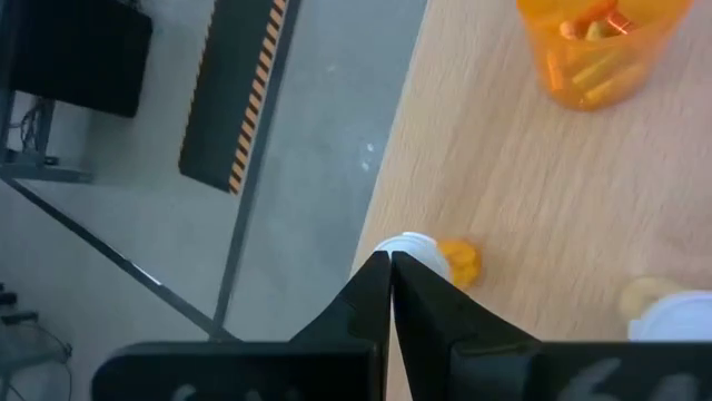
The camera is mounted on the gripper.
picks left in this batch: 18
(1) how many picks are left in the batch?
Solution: There are 18 picks left in the batch.
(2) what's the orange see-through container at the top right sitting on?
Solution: It's sitting on the light wood tabletop.
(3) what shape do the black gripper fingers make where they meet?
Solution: They taper together into a pointed, roughly triangular tip.
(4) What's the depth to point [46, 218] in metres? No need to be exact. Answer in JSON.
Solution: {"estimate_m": 2.6}
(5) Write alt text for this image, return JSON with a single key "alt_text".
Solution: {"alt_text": "Wrist camera view of black gripper fingers over a wooden table with an orange translucent container and small white and orange items, grey floor to the left."}
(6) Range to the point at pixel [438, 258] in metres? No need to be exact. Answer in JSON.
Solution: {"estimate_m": 0.1}
